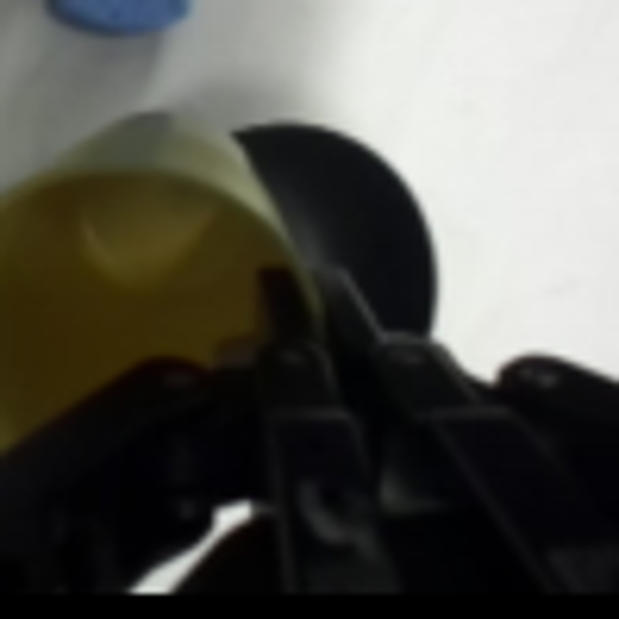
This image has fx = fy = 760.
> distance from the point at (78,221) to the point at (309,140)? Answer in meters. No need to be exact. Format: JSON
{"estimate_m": 0.19}
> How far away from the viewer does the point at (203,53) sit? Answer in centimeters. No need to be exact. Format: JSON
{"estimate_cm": 38}
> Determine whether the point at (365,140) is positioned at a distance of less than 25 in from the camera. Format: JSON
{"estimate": true}
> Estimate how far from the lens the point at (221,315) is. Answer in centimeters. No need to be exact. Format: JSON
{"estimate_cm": 20}
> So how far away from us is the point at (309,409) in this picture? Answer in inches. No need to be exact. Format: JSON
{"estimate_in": 4}
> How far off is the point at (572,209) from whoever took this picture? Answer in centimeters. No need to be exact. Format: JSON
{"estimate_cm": 52}
